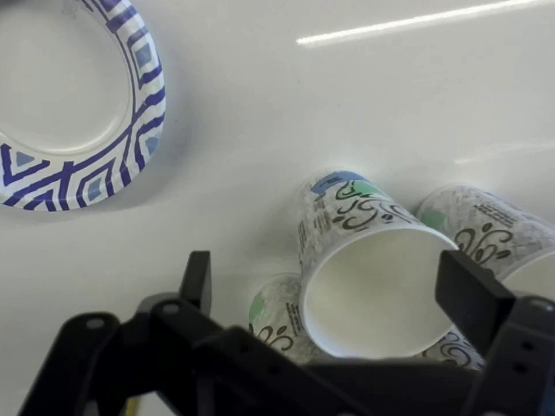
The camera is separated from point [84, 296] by 32.7 centimetres.
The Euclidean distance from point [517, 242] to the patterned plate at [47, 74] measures 28.5 centimetres.
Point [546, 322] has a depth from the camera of 11.1 centimetres.
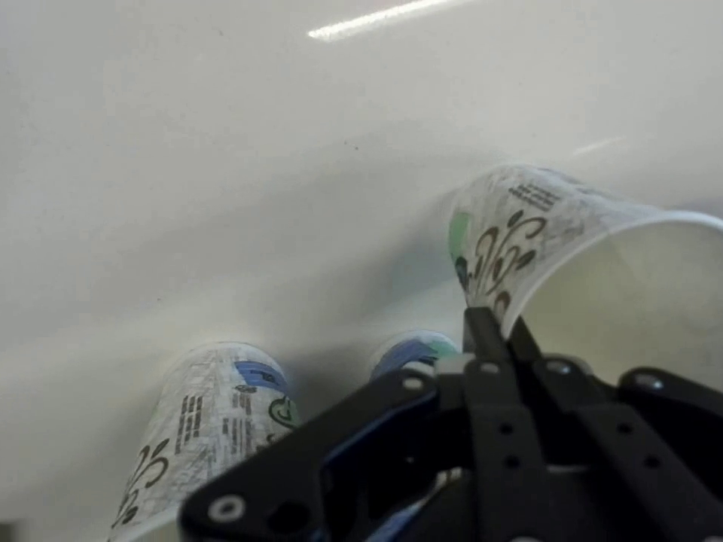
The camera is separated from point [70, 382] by 26.1 centimetres.
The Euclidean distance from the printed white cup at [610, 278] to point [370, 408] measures 12.3 centimetres.
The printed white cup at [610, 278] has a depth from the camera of 19.3 centimetres.
